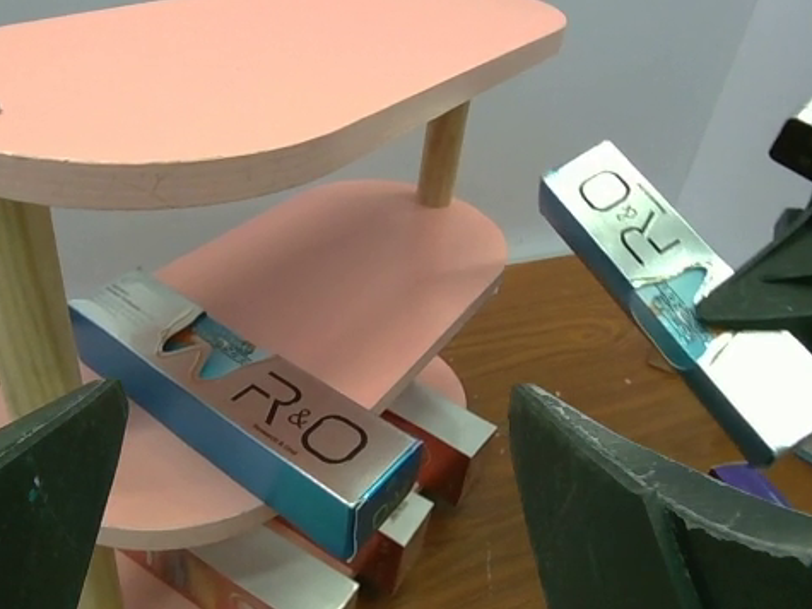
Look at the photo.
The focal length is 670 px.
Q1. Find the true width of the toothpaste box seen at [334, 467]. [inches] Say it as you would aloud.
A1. Two inches

